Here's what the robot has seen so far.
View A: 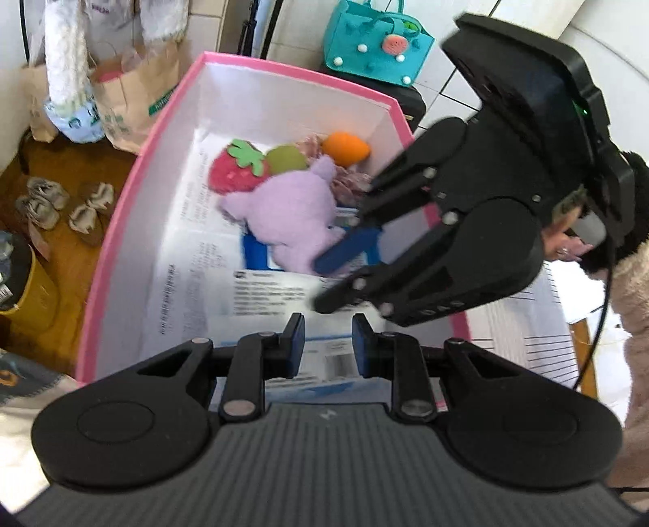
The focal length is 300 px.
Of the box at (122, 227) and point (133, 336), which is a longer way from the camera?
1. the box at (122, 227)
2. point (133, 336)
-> 2
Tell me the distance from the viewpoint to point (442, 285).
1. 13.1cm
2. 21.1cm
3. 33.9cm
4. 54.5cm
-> 1
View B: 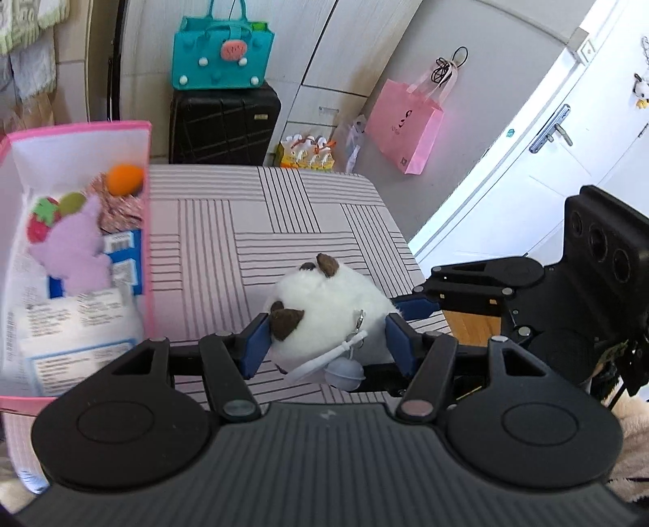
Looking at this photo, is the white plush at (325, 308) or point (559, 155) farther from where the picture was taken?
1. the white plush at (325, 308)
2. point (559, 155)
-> 2
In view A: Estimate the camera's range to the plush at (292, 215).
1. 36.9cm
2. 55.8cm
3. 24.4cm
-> 3
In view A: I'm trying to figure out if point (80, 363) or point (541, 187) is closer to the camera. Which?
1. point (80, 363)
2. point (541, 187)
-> 1
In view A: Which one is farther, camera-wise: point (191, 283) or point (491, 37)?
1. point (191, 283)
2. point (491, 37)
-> 1
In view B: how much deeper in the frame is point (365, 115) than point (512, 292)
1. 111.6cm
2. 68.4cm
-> 1
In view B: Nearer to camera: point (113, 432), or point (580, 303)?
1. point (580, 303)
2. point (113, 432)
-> 2
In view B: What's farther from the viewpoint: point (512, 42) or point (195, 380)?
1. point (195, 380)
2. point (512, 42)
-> 2
